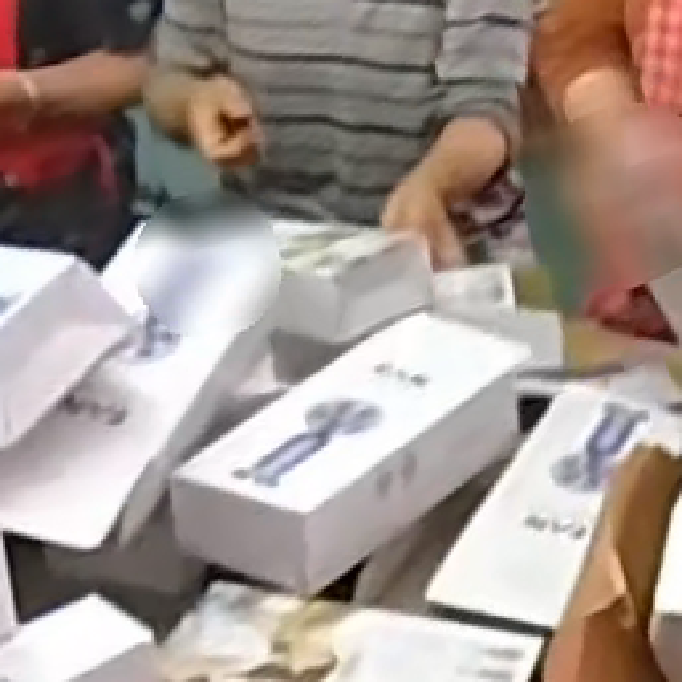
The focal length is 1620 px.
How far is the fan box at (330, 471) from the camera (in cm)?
100.3
